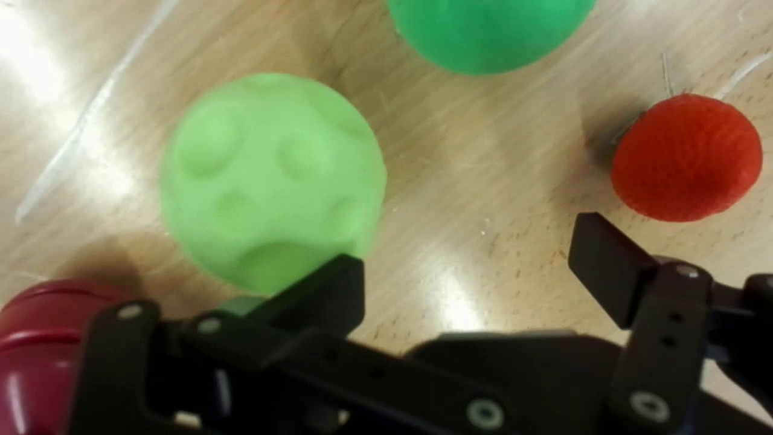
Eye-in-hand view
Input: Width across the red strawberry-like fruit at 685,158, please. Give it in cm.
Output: 4.1 cm
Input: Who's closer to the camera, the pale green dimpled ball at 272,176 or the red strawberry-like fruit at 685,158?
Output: The pale green dimpled ball
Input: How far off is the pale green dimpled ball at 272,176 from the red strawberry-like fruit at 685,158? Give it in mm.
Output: 129 mm
